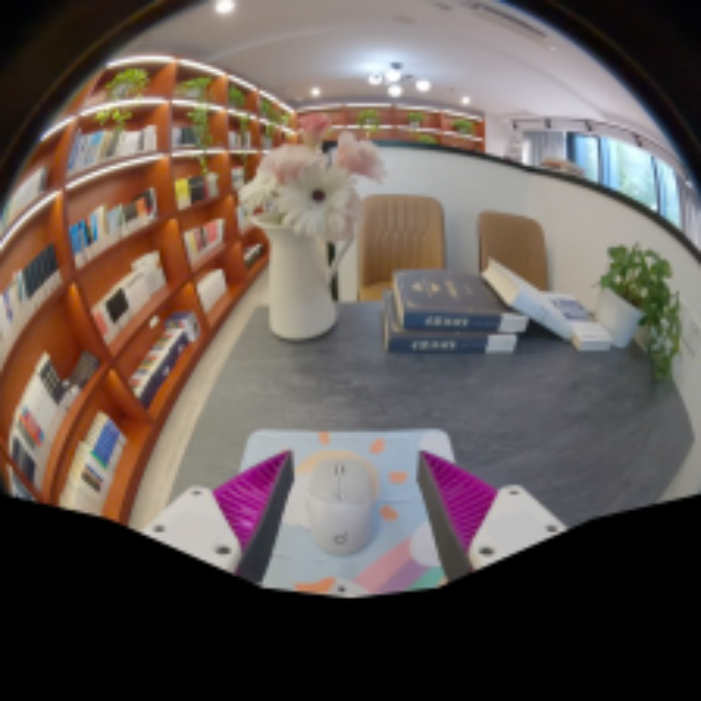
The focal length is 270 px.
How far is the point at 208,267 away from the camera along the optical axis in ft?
7.193

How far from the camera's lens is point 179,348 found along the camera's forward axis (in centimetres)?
152.2

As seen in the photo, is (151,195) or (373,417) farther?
(151,195)

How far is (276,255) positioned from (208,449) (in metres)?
0.314

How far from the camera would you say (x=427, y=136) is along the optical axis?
3.249 metres

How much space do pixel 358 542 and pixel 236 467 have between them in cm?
17.1

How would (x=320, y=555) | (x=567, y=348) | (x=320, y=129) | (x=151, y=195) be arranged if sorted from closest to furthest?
(x=320, y=555) → (x=320, y=129) → (x=567, y=348) → (x=151, y=195)

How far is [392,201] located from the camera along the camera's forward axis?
1131 millimetres

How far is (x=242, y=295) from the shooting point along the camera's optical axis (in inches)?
91.18

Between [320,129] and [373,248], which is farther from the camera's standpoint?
[373,248]

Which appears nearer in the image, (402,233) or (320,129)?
(320,129)

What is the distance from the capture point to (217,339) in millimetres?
1821

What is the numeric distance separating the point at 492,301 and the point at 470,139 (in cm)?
466.7

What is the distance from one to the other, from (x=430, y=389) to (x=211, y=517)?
34.7 centimetres

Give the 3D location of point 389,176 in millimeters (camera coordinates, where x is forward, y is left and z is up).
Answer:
(1166, -192, 866)

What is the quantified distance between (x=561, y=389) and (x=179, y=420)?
1586 mm

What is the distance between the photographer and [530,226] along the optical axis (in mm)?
934

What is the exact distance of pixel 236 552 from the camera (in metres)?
0.062

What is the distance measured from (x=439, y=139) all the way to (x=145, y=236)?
4.330 m

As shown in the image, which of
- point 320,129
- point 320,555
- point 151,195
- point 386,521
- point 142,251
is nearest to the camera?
point 320,555

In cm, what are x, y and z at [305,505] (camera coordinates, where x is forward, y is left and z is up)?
(25.4, 4.9, -16.5)

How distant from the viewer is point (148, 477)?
93.4 centimetres

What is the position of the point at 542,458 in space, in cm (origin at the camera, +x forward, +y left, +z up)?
(26.8, -24.9, -14.1)
